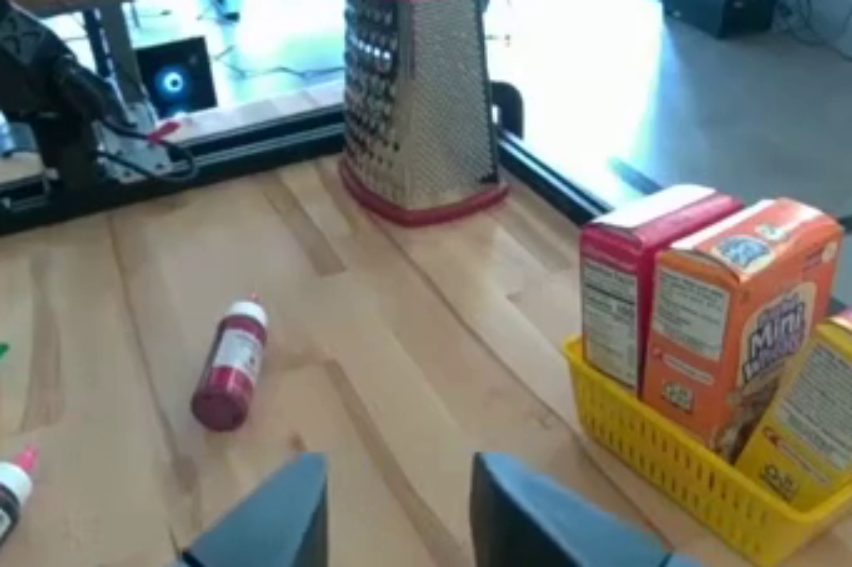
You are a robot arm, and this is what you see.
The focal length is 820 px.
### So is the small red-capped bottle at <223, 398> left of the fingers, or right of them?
Aligning the TCP with the small red-capped bottle at <223, 398> requires a shift to the left.

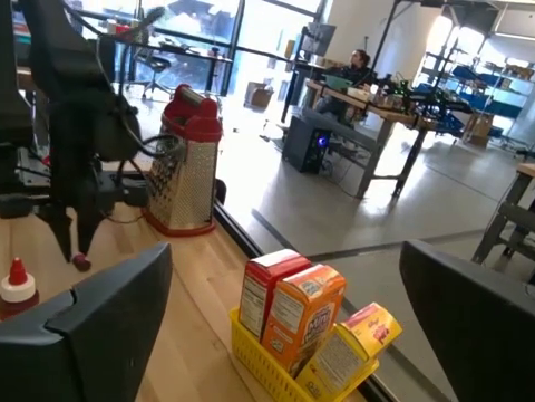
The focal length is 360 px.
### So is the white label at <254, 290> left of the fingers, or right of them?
Aligning the TCP with the white label at <254, 290> requires a shift to the left.

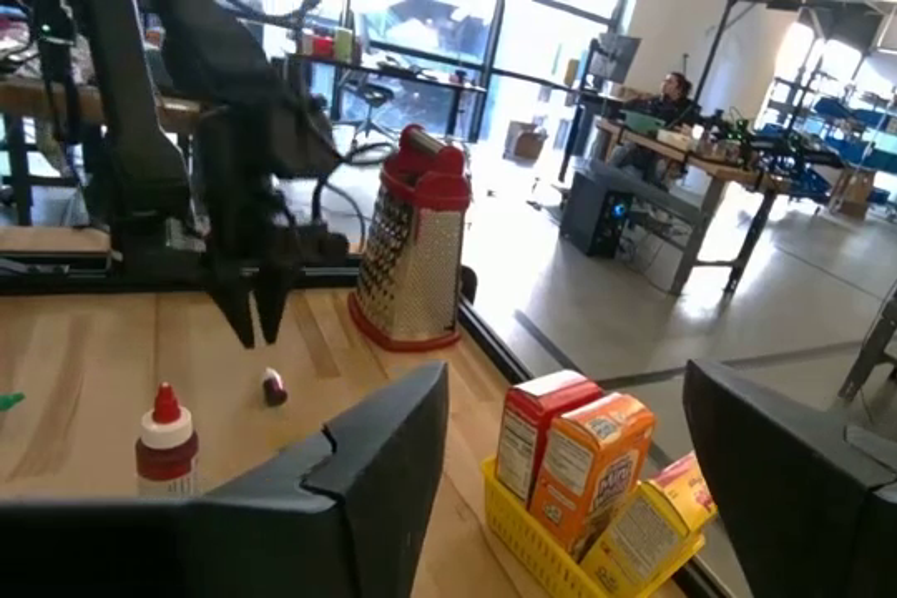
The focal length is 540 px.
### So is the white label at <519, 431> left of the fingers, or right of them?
Aligning the TCP with the white label at <519, 431> requires a shift to the left.

